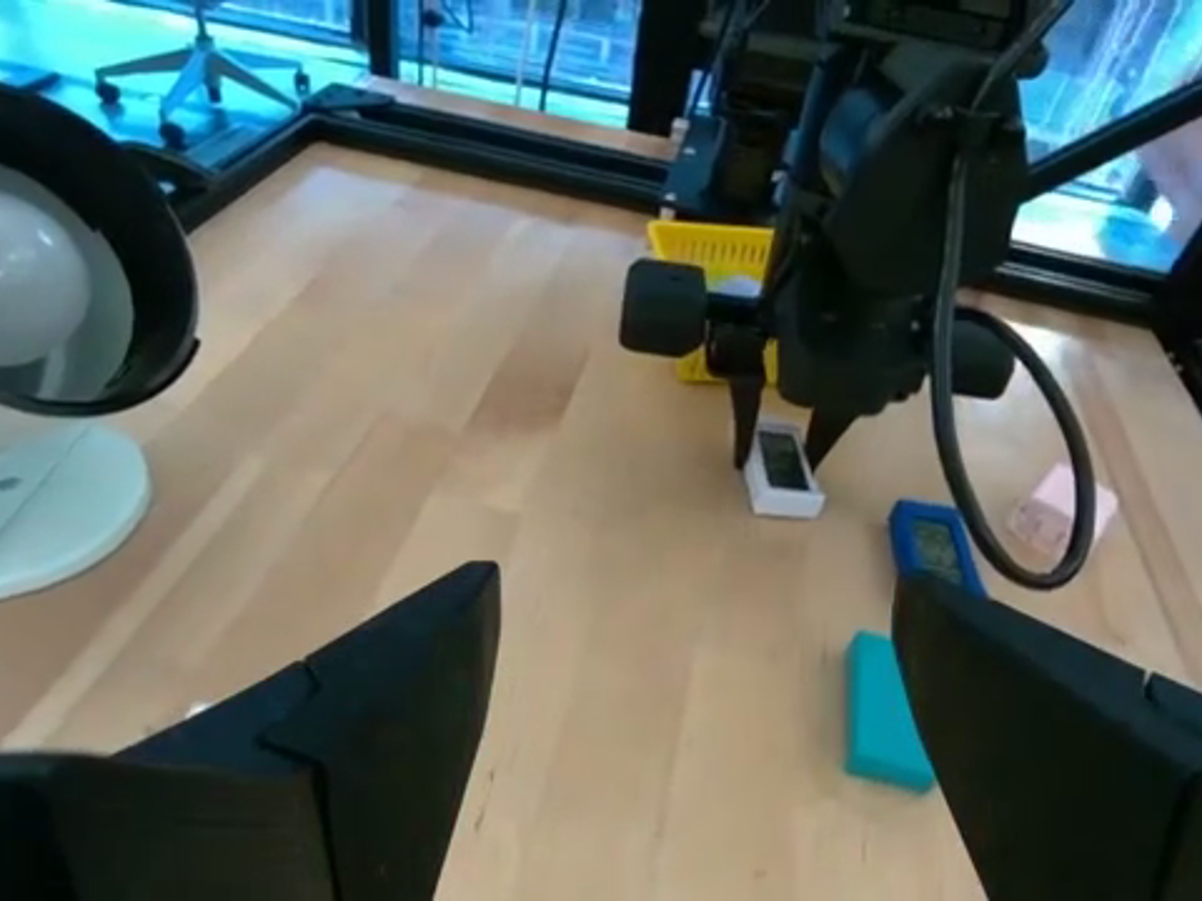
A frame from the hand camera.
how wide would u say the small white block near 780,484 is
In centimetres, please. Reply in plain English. To grasp the small white block near 780,484, the gripper must open about 4 cm.
